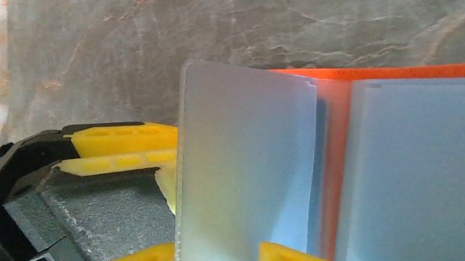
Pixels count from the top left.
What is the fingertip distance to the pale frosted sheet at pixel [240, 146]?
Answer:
1.3 inches
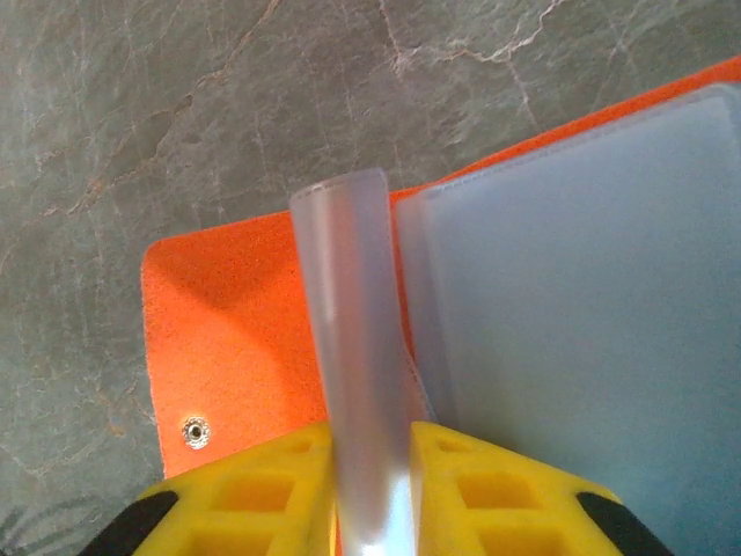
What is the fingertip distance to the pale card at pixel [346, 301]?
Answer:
1.3 inches
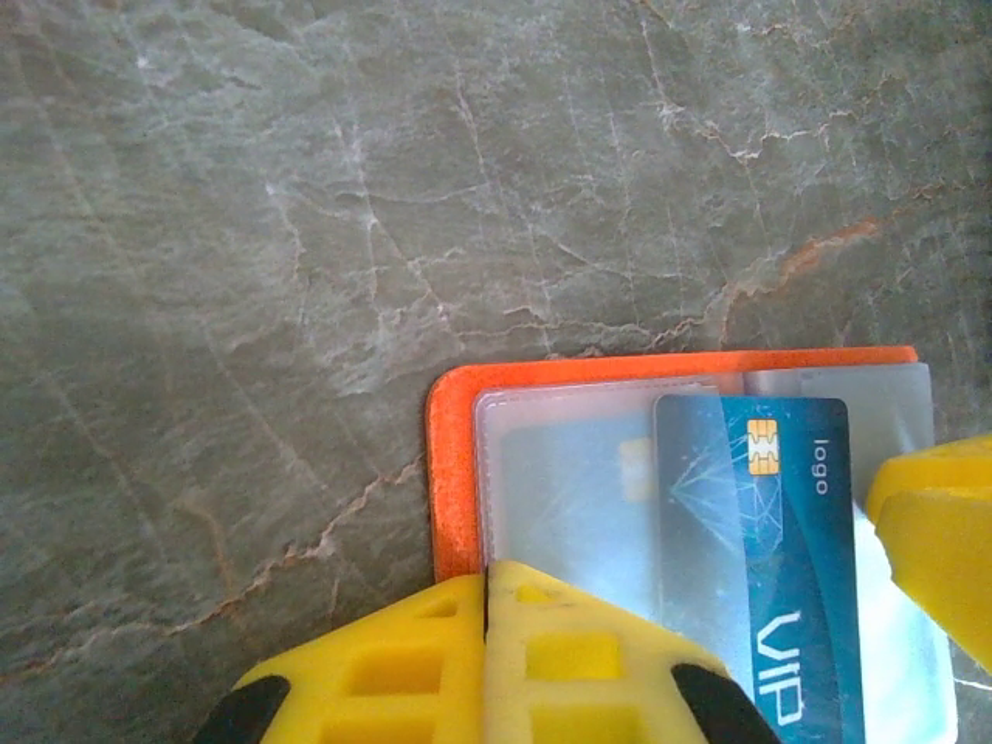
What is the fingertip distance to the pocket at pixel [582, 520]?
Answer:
0.8 inches
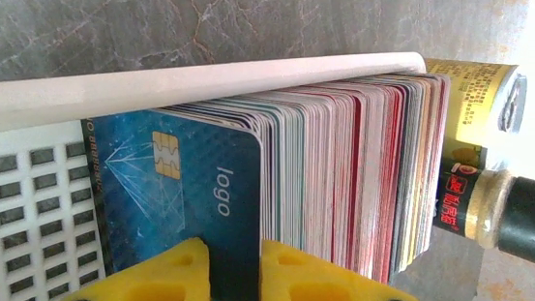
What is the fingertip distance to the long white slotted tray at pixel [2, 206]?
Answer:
2.6 inches
